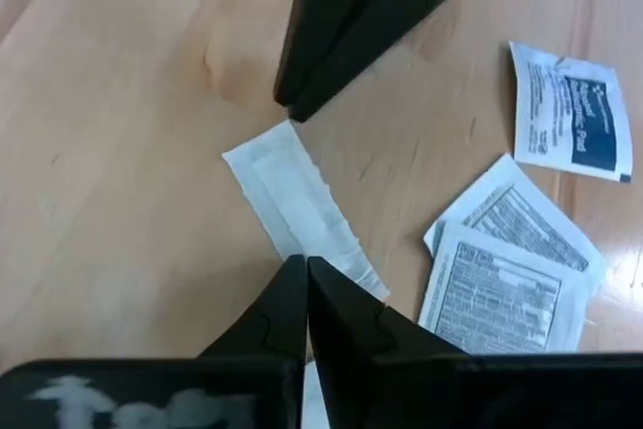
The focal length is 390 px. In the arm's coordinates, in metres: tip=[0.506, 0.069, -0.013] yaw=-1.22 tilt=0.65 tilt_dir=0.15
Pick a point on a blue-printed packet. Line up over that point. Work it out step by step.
Blue-printed packet: pixel (573, 130)
Going straight down, the gripper lands at: (313, 279)
Gap right in the picture ≈ 0.099 m
Gap up in the picture ≈ 0.055 m
Picture right, in the arm's axes = (cos(yaw), sin(yaw)) = (cos(-1.22), sin(-1.22)) = (0.344, -0.939)
Picture up, in the arm's axes = (-sin(yaw), cos(yaw)) = (0.939, 0.344)
Move = gap right · picture right + gap up · picture up = 0.099 · (0.344, -0.939) + 0.055 · (0.939, 0.344) = (0.086, -0.074) m
Target = tip + move = (0.506, 0.069) + (0.086, -0.074) = (0.592, -0.005) m
Length of the move = √(0.086² + (-0.074)²) = 0.113 m
Lined up before moving (within 0.02 m)? 0.113 ≥ 0.02, so no
